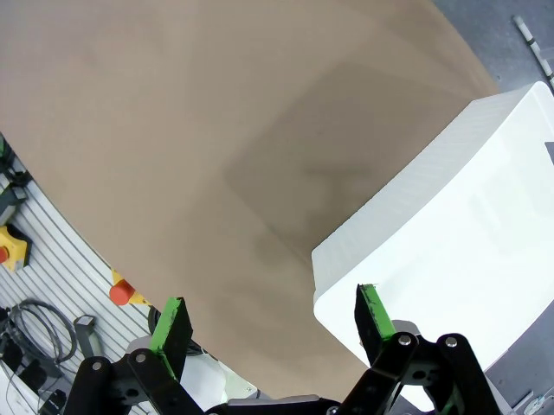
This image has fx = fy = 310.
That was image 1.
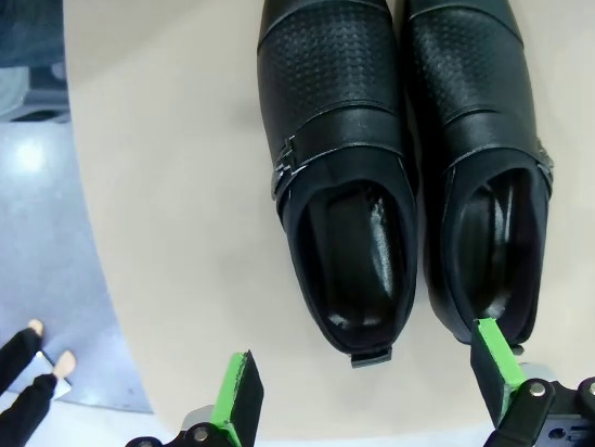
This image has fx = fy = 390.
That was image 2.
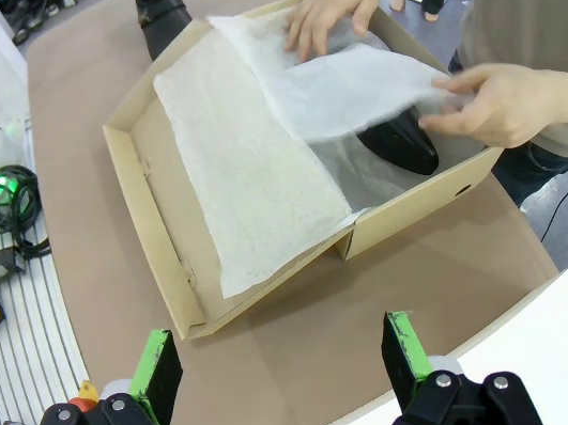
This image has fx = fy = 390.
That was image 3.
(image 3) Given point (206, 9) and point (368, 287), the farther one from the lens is point (206, 9).
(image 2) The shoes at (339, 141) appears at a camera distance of 18.1 cm.
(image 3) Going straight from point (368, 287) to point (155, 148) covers 33.8 cm.
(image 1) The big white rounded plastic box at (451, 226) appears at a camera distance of 25.6 cm.
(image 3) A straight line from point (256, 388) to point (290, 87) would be 34.1 cm long.
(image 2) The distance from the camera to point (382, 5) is 20.8 cm.
